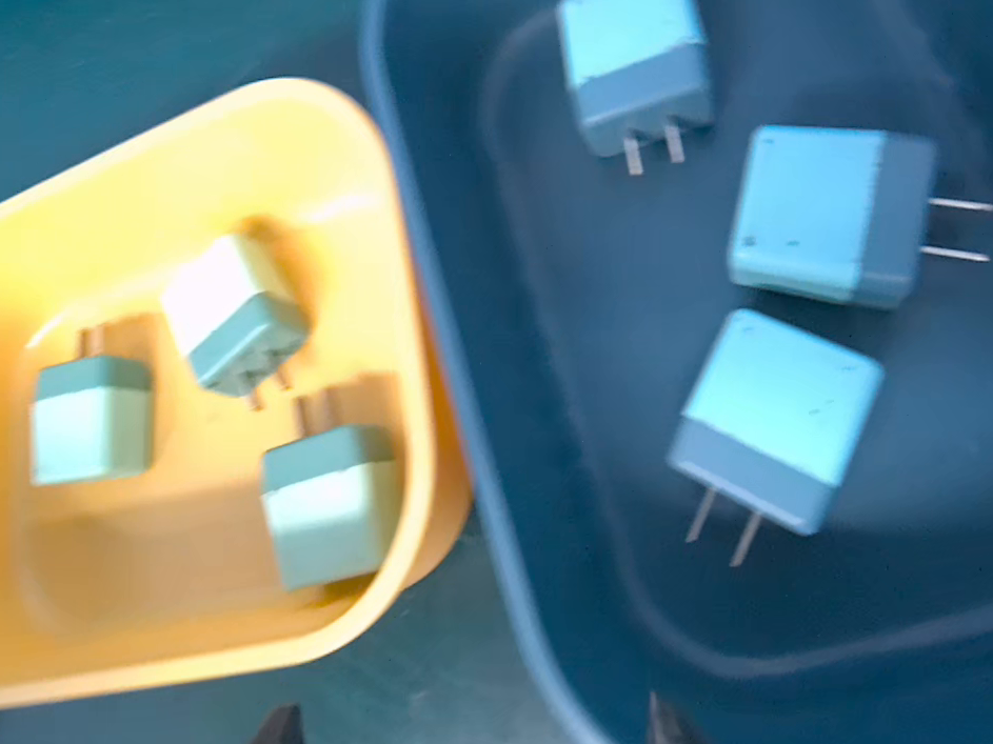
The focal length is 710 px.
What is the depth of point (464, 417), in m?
0.181
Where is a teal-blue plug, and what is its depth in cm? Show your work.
Pixel: (834, 189)
Opposite edges: (849, 303), (877, 131)
Apparent size = sqrt((877 - 849)^2 + (303 - 131)^2) = 174 px
Actual size ≈ 4.4 cm
Distance from the camera = focal length * actual size / apparent size = 710 * 4.4 / 174 = 18.0 cm
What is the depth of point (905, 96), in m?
0.211
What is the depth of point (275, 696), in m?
0.262
